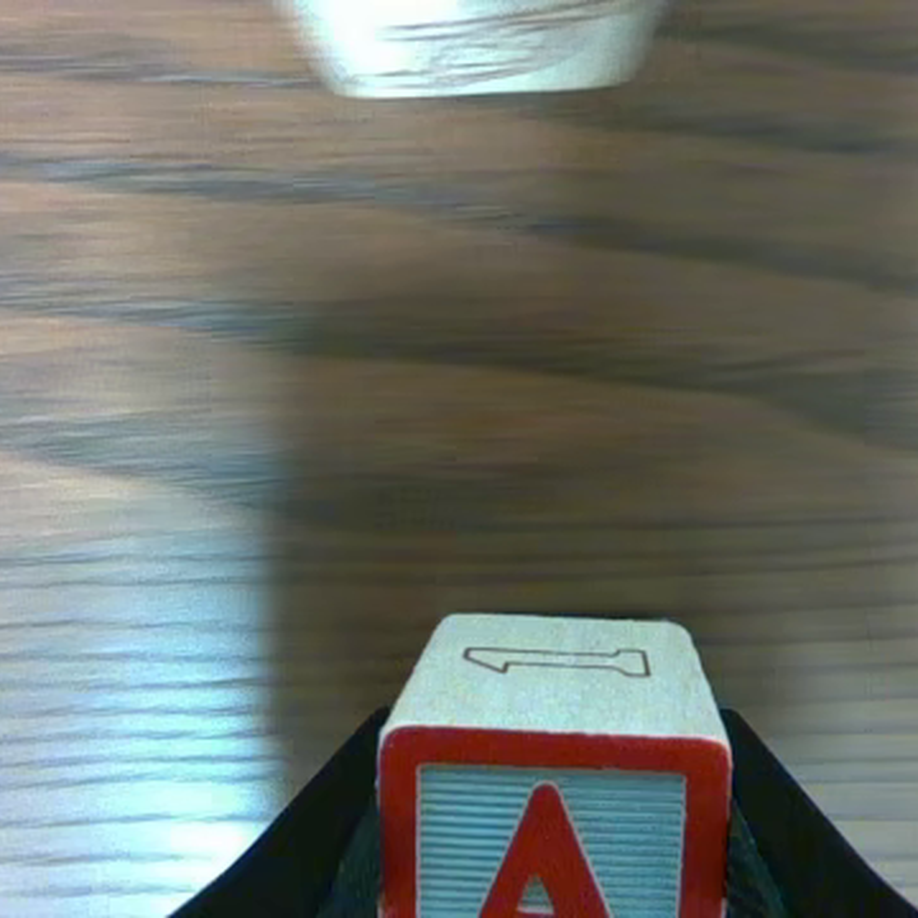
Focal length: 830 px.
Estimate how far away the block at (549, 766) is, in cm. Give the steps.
Real size ≈ 3.0 cm
Edges: (378, 766), (730, 766)
Size in the image = 730 - 378 = 352 px
Depth = focal length × real size / size in the image = 830 × 3.0 / 352 = 7.1 cm
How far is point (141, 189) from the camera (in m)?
0.092
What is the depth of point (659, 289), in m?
0.096
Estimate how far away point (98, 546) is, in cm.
9.6
